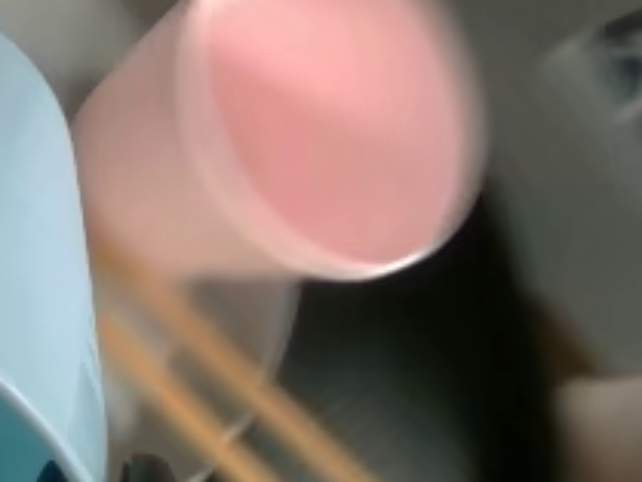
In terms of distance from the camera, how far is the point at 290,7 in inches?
9.15

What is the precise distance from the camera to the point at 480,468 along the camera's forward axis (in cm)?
34.0

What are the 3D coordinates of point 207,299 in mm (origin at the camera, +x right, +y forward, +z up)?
(-33, 284, -16)

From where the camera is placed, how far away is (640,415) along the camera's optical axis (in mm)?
395

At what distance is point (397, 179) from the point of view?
233 millimetres

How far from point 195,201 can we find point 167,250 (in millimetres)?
38

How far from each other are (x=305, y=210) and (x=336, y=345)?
0.353ft

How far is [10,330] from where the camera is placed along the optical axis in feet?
0.27

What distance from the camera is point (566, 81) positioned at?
1.021 ft

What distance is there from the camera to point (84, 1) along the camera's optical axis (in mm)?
280

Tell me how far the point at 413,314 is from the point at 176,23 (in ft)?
0.53

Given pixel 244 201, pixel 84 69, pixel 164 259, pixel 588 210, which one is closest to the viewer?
pixel 244 201

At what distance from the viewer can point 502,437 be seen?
1.125ft

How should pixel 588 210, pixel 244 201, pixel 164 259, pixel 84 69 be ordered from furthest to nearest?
pixel 588 210
pixel 84 69
pixel 164 259
pixel 244 201

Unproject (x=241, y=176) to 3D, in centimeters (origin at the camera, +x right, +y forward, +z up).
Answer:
(-1.6, 19.9, 1.3)

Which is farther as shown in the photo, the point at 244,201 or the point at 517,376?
the point at 517,376

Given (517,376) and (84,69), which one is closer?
(84,69)

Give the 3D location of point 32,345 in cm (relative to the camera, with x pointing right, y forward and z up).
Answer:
(-2.5, 8.4, -0.9)

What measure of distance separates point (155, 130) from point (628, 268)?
0.635 ft

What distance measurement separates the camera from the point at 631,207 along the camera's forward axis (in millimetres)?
331

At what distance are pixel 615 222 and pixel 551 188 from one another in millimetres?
21

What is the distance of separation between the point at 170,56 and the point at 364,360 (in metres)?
0.15

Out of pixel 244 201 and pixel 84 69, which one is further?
pixel 84 69
